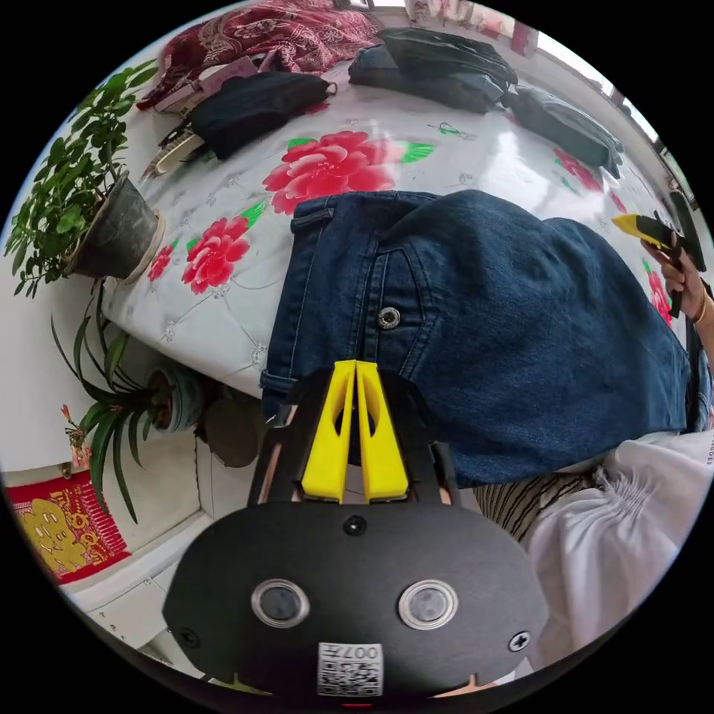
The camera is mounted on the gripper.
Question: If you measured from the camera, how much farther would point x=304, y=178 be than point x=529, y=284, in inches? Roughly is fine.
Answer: 3 in

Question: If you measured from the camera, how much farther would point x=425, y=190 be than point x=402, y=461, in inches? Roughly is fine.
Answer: 4 in

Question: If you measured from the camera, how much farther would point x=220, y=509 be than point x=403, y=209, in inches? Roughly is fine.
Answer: 37 in

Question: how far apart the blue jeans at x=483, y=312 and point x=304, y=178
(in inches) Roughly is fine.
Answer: 10 in

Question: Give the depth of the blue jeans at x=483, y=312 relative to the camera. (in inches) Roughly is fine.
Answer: 5 in

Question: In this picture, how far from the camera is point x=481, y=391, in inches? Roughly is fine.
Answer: 5 in

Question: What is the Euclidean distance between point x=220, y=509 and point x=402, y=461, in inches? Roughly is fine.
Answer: 71 in

